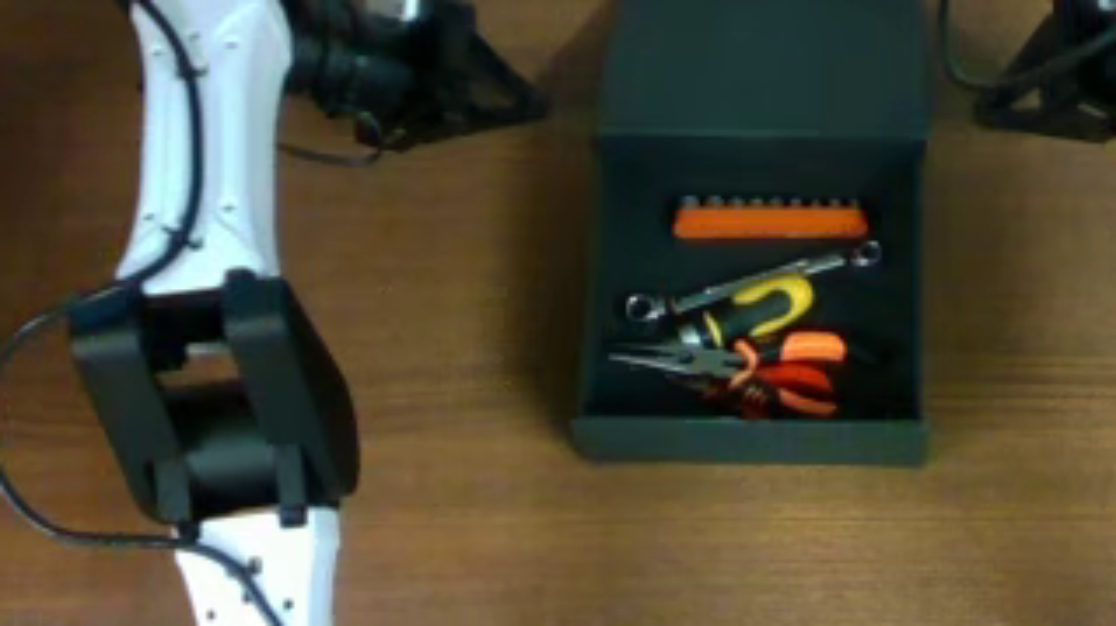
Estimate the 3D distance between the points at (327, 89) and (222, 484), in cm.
26.4
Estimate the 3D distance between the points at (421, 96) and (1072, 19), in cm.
36.2
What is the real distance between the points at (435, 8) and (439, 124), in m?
0.067
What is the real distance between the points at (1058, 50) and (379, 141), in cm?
40.0
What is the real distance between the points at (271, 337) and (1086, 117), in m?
0.452
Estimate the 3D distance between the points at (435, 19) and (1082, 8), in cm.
35.8
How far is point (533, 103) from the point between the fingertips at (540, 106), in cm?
1.0
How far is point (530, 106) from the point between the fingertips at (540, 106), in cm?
1.3
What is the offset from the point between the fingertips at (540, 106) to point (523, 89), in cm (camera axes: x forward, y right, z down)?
-1.4, -0.9, -0.8
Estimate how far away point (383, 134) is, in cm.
93.8
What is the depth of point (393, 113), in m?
0.918
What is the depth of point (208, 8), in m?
0.756
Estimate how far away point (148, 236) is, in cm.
69.7
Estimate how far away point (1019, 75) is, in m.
0.928
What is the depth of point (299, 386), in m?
0.691
